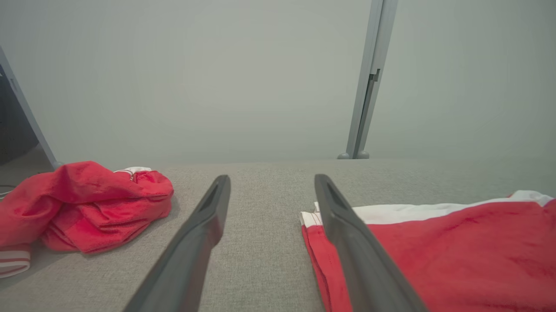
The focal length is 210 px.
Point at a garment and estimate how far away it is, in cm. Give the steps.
Pixel: (81, 206)
Opposite edges: (68, 164), (91, 252)
Apparent span = sqrt((91 - 68)**2 + (252 - 164)**2) = 91 px
True span ~ 9.2 cm
Depth = focal length * true span / apparent span = 210 * 9.2 / 91 = 21.2 cm
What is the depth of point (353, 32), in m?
0.564
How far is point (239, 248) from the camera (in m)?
0.226
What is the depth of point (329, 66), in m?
0.601
